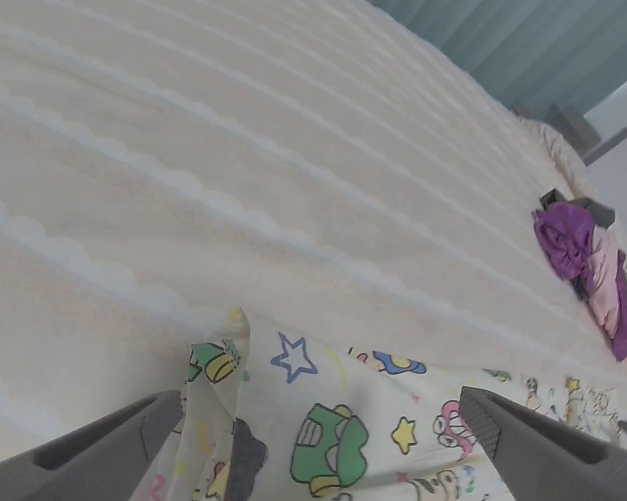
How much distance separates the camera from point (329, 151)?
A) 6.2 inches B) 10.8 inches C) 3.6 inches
B
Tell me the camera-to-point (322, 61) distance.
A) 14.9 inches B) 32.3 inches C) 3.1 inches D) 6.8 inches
A
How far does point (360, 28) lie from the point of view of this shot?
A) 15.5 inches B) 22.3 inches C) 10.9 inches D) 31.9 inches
B
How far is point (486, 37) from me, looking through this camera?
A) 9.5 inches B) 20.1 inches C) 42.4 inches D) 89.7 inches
C
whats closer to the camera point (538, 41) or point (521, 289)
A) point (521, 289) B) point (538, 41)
A
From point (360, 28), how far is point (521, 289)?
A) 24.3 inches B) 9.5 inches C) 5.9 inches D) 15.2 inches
A
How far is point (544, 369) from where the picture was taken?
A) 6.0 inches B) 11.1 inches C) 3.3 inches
B
